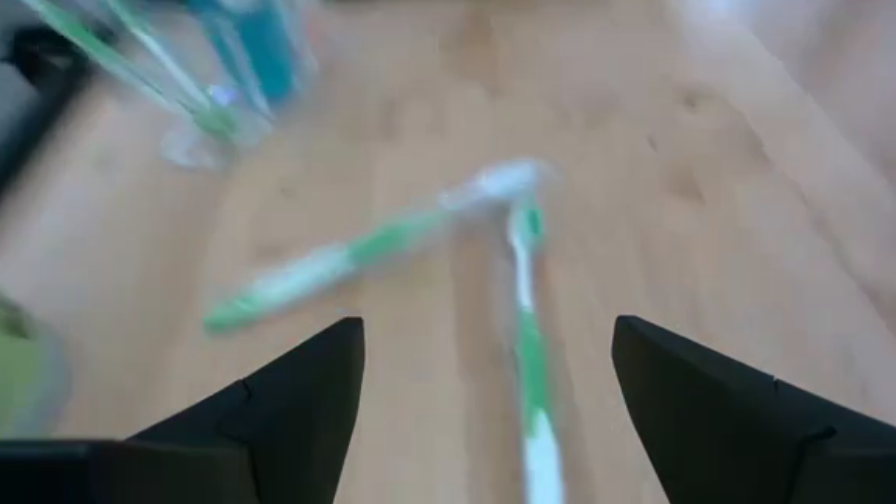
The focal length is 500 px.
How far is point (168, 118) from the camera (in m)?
0.374
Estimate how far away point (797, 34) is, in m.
0.359
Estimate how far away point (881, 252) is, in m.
0.239
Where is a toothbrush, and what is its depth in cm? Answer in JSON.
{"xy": [299, 279], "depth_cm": 26.6}
